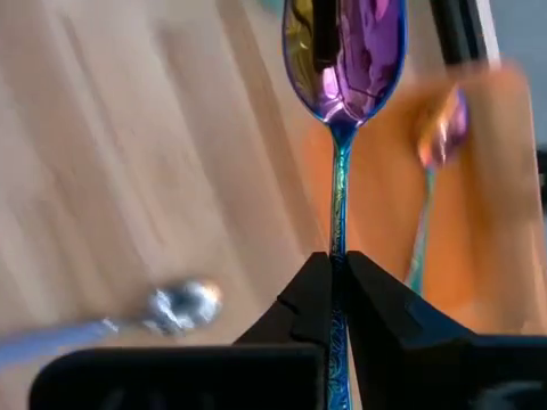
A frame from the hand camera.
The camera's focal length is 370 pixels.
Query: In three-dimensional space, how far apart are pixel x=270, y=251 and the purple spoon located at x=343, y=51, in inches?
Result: 7.2 in
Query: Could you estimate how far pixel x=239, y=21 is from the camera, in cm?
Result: 23.6 cm
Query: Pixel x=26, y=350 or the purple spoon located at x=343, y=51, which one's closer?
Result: The purple spoon located at x=343, y=51
